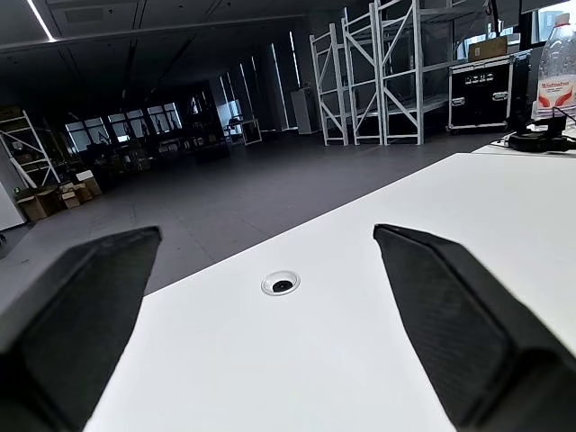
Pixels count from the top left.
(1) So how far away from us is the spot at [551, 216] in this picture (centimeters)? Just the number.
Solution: 46
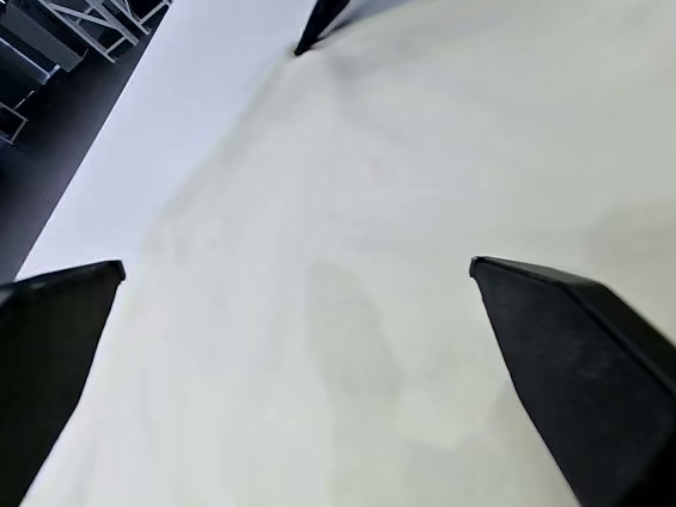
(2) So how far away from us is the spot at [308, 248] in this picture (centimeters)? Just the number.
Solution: 18
